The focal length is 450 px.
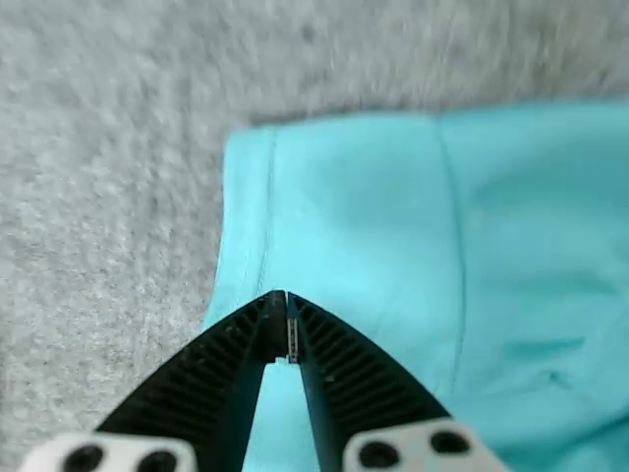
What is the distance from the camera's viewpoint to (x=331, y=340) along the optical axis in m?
0.108

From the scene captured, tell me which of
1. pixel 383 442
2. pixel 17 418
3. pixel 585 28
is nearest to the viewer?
pixel 383 442

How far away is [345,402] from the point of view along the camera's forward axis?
0.088m

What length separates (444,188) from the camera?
6.17 inches

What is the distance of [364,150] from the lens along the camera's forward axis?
0.155 m

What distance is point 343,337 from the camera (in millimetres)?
108

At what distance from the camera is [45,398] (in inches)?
7.75

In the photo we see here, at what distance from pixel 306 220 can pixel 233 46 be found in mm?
64

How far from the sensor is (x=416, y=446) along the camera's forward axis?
74 millimetres

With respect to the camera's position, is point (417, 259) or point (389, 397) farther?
point (417, 259)

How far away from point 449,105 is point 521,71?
0.025 metres

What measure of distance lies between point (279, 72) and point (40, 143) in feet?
0.293

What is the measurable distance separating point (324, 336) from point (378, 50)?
0.318 ft

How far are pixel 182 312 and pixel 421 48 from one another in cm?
13.3

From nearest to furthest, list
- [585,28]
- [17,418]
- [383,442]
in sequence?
[383,442] < [585,28] < [17,418]

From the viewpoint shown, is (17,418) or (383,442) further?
(17,418)

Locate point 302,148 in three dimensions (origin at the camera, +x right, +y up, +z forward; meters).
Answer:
(0.000, 0.029, 0.157)

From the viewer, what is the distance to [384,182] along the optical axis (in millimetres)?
157

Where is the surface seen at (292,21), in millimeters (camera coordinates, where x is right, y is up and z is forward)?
(-3, 69, 147)

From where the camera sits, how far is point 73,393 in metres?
0.196

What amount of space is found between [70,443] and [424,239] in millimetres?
124

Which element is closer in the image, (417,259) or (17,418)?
(417,259)

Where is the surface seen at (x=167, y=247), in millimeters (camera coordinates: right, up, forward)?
(-52, -6, 173)
